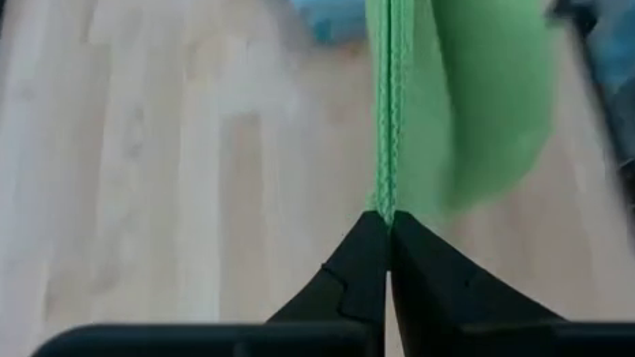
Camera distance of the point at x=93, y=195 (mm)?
Its depth is about 506 mm.
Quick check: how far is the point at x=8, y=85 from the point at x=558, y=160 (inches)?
Best guess: 25.7 in.
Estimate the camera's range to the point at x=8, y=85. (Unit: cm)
56.5 cm, roughly.
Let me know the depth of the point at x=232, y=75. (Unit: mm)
Looks like 527 mm.
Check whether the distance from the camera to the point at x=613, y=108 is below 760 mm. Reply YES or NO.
YES
